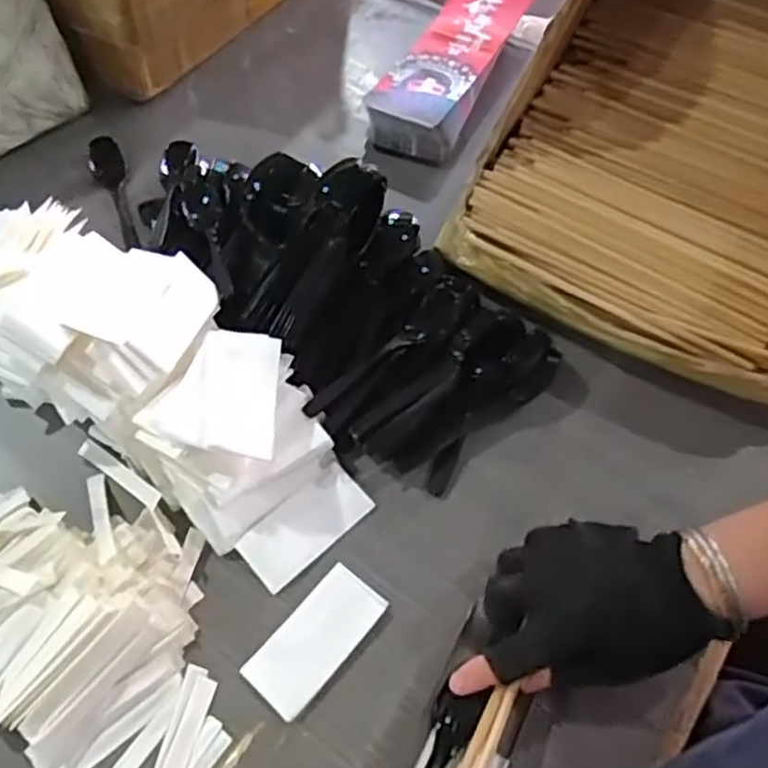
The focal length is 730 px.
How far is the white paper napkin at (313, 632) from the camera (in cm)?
47.5
